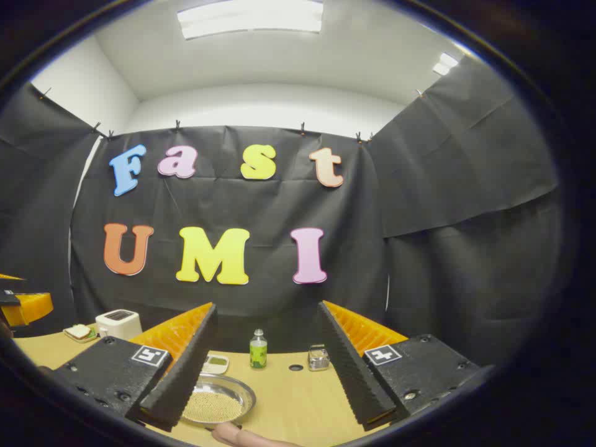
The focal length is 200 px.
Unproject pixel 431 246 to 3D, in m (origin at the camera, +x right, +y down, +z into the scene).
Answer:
(0.602, 0.108, 0.733)

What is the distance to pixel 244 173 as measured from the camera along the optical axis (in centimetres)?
104.7

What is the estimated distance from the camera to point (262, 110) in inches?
56.07

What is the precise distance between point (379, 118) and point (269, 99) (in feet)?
3.683

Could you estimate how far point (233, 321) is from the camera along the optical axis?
0.790 m

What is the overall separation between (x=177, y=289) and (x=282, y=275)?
20.22 inches

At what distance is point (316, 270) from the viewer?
0.949m

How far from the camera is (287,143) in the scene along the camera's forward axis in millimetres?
1189

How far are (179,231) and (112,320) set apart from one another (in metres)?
0.600

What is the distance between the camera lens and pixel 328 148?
122.1 centimetres

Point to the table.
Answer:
(293, 397)

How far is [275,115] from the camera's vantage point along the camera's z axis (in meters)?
1.429

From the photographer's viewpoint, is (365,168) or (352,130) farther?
(352,130)

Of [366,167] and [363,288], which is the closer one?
[363,288]

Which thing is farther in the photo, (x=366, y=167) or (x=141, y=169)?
(x=366, y=167)

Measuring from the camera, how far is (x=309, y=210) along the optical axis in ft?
3.468

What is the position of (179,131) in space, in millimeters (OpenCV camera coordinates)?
(-723, -684, 982)

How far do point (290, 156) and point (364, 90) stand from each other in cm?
167.3
